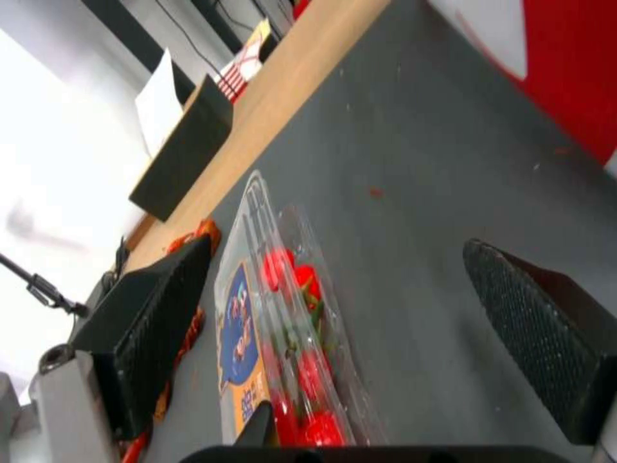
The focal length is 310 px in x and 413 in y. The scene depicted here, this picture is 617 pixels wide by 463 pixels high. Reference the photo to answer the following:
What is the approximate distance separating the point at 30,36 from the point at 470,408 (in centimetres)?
79.4

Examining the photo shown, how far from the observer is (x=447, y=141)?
220 mm

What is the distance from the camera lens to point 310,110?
381 millimetres

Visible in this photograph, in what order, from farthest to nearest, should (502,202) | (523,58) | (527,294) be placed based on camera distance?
(502,202) → (523,58) → (527,294)

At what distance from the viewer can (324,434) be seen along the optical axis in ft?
0.55

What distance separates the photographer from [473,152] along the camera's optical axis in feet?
0.66

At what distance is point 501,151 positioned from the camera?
0.616 feet

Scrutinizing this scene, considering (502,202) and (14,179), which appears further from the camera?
(14,179)

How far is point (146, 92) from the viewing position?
2.160 ft

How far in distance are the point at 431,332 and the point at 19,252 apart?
0.99 m

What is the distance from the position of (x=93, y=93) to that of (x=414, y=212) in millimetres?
709

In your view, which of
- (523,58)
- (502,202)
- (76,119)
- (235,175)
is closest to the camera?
(523,58)

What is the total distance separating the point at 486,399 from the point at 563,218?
76 millimetres

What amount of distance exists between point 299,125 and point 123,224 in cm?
61.0

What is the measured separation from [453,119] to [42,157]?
0.81 metres

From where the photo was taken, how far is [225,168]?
512 millimetres

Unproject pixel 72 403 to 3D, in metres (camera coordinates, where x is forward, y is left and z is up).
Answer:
(0.063, 0.048, -0.026)

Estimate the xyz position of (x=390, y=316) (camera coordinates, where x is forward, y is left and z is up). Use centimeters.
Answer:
(19.7, -5.1, -4.0)

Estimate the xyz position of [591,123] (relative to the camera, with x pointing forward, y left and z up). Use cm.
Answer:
(12.5, -11.3, 3.3)

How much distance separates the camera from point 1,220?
74.3 centimetres

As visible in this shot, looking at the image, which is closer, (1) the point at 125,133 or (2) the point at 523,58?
(2) the point at 523,58

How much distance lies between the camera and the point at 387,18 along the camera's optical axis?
0.34m

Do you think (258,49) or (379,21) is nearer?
(379,21)
